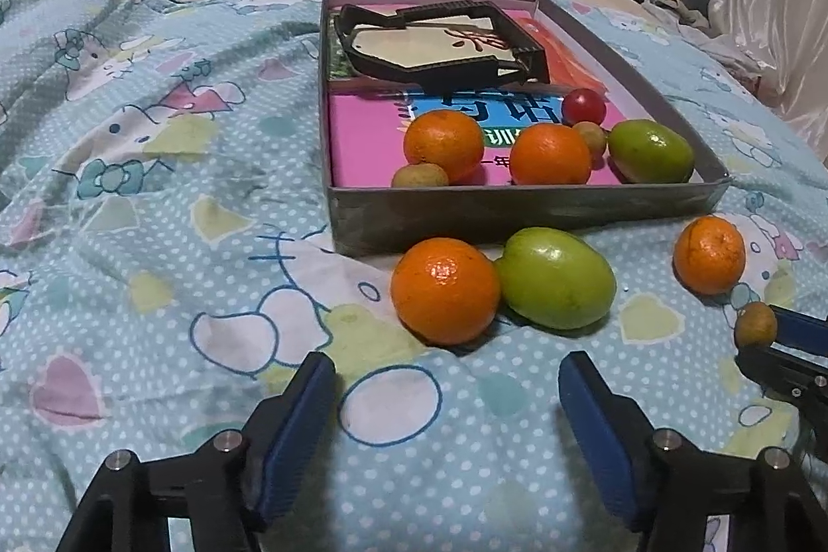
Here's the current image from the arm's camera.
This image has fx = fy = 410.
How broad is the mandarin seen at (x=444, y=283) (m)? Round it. Something like 0.04 meters.
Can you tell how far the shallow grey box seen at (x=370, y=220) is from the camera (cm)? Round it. Its depth is about 15 centimeters.
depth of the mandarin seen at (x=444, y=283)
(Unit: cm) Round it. 14 centimeters or so.
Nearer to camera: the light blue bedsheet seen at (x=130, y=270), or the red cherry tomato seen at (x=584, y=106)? The light blue bedsheet is closer to the camera.
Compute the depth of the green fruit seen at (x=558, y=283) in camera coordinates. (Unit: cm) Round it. 15 centimeters, roughly.
